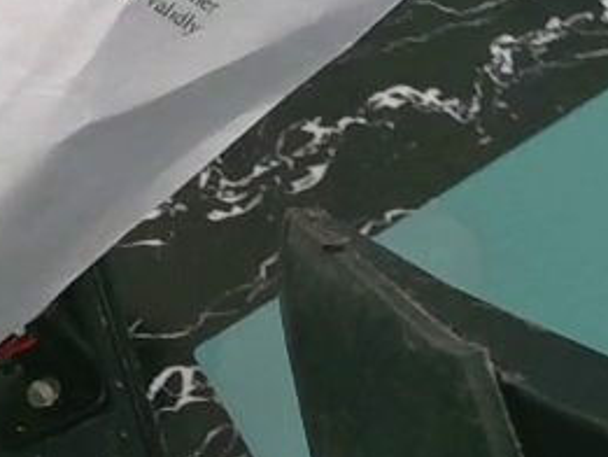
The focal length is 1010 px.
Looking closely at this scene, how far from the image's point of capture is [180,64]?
149 millimetres

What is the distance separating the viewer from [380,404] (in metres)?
0.113

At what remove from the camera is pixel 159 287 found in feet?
2.015

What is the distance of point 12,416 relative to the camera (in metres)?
0.584

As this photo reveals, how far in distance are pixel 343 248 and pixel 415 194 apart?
484mm

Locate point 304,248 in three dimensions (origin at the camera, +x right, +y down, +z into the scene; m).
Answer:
(0.000, 0.003, 0.140)

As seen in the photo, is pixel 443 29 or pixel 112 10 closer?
pixel 112 10

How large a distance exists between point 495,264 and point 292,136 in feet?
0.514

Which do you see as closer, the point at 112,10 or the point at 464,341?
the point at 464,341

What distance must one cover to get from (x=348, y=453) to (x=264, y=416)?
42.8 centimetres

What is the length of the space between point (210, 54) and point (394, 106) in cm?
50.8

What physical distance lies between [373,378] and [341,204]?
1.651ft

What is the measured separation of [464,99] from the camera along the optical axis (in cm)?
64.0

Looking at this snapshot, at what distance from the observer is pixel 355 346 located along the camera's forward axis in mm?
120

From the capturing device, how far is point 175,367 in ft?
1.902

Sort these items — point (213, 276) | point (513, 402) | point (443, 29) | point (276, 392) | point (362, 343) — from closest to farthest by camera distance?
point (513, 402) → point (362, 343) → point (276, 392) → point (213, 276) → point (443, 29)

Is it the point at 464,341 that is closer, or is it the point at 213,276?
the point at 464,341

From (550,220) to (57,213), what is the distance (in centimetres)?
44.1

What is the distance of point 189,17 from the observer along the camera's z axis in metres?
0.146

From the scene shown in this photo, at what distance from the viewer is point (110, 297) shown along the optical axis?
2.042ft

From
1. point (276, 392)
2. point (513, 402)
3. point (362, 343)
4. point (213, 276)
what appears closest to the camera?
point (513, 402)

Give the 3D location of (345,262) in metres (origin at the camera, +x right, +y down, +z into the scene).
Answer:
(0.004, 0.004, 0.124)

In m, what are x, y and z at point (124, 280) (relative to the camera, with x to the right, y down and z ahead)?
(-0.110, 0.033, 0.625)
